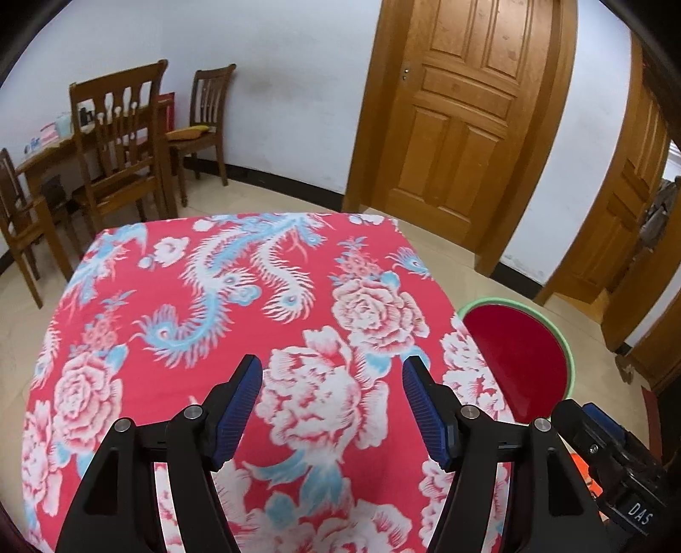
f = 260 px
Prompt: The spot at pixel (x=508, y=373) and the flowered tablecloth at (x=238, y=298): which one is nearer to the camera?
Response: flowered tablecloth at (x=238, y=298)

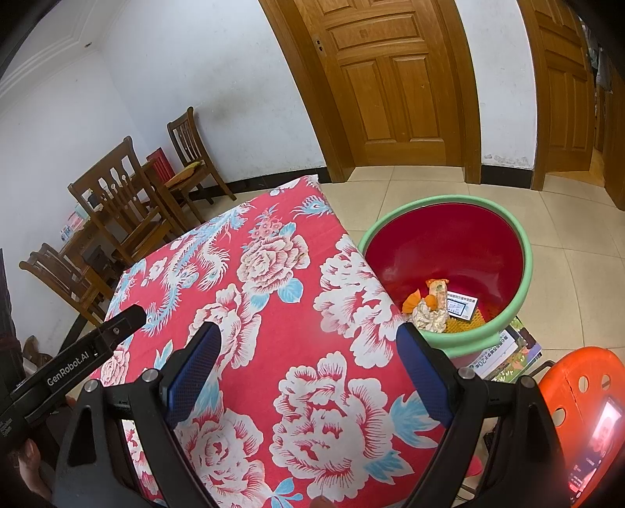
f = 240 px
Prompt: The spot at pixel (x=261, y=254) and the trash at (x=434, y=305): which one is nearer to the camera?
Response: spot at pixel (x=261, y=254)

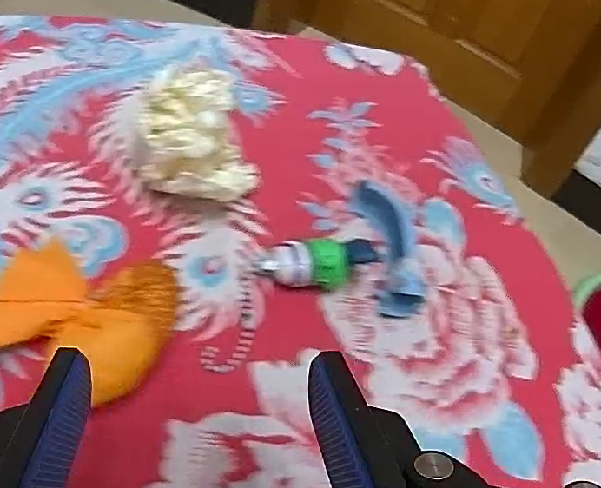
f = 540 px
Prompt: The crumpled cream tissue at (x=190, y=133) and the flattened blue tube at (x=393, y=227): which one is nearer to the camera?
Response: crumpled cream tissue

